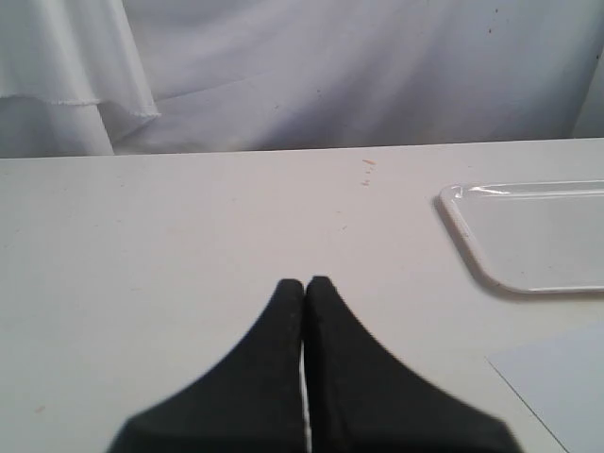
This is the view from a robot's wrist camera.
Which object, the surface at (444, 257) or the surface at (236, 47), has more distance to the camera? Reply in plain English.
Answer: For the surface at (444, 257) versus the surface at (236, 47), the deeper object is the surface at (236, 47).
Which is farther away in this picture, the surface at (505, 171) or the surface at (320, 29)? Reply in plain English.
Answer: Seen from the camera, of the surface at (505, 171) and the surface at (320, 29) the further one is the surface at (320, 29).
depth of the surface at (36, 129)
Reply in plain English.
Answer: The camera is separated from the surface at (36, 129) by 79.8 cm.
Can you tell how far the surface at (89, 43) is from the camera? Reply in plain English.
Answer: The surface at (89, 43) lies at roughly 72.8 cm from the camera.
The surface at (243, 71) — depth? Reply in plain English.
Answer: From the lens, the surface at (243, 71) is about 81.8 cm away.
